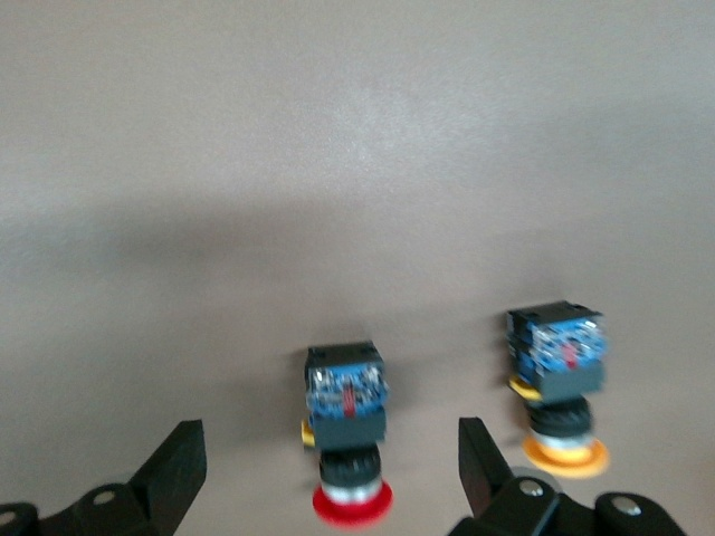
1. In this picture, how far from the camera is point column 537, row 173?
roughly 205 mm
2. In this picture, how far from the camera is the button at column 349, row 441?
roughly 188 mm
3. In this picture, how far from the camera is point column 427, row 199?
roughly 200 mm
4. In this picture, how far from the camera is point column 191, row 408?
roughly 205 mm
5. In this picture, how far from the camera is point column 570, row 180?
roughly 208 mm
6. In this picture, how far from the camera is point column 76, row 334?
roughly 191 mm
